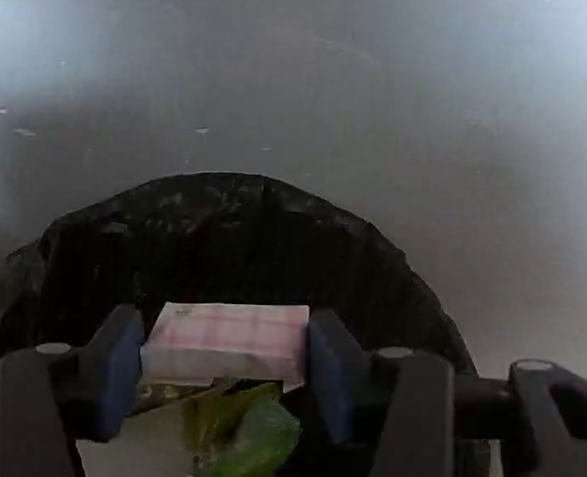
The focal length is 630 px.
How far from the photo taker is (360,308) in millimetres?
337

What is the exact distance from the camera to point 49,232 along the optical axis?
1.137 feet

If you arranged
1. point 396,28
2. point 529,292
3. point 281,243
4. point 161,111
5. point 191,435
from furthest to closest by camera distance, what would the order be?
point 191,435 → point 529,292 → point 281,243 → point 161,111 → point 396,28

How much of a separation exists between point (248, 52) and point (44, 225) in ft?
0.810

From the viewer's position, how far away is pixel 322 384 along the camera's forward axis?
112 mm

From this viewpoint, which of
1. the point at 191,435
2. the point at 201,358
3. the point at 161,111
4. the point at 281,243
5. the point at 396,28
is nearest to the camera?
the point at 201,358

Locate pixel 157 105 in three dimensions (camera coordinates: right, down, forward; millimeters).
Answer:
(-70, -69, 319)

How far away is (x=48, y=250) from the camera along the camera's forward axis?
341mm

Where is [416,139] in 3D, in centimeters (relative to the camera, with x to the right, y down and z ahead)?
(6.1, -4.8, 30.6)

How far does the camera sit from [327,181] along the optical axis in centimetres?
34.5

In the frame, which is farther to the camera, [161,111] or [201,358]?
[161,111]

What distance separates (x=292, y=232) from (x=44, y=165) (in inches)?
6.56

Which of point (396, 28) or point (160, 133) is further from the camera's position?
point (160, 133)

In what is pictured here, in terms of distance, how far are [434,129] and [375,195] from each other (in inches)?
2.42

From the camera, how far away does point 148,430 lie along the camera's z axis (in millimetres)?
454

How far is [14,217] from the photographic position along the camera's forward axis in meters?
0.447

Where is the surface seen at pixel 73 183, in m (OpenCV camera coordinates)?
(-0.142, -0.034, 0.393)

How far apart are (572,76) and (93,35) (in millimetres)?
226

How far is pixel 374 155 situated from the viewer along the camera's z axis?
322mm

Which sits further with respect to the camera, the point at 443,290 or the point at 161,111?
the point at 443,290

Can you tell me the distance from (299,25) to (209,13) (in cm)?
4.0

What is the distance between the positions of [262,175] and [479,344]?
9.00 inches

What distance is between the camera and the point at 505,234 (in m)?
0.356
